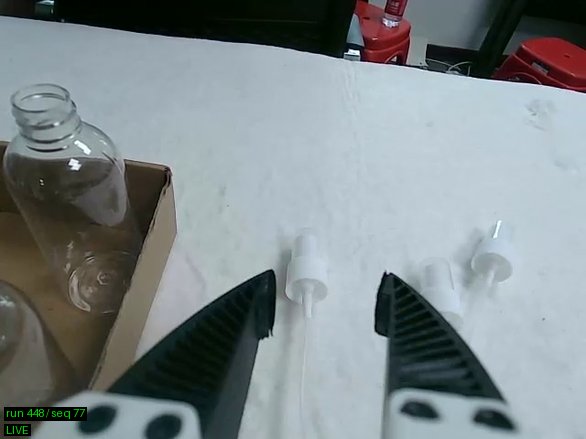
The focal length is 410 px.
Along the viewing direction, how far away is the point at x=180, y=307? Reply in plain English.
From the lens, the point at x=180, y=307 is about 232 mm away.
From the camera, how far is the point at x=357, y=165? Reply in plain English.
Along the camera's viewing axis, the point at x=357, y=165 is 341 mm out.
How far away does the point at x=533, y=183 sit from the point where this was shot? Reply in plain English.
Measured from the camera, the point at x=533, y=183 is 366 mm away.
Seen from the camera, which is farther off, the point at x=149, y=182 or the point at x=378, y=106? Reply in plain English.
As for the point at x=149, y=182 and the point at x=378, y=106, the farther away is the point at x=378, y=106.
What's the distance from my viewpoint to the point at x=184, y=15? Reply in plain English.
The estimated depth of the point at x=184, y=15 from the camera is 679 mm.
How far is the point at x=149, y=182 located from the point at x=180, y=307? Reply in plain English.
The distance separating the point at x=149, y=182 and the point at x=180, y=307 is roughly 72 mm.
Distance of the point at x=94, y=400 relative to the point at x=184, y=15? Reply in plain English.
A straight line from the point at x=184, y=15 to the point at x=94, y=400 would be 724 mm long.
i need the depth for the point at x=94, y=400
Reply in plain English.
The camera sees the point at x=94, y=400 at a depth of 74 mm.
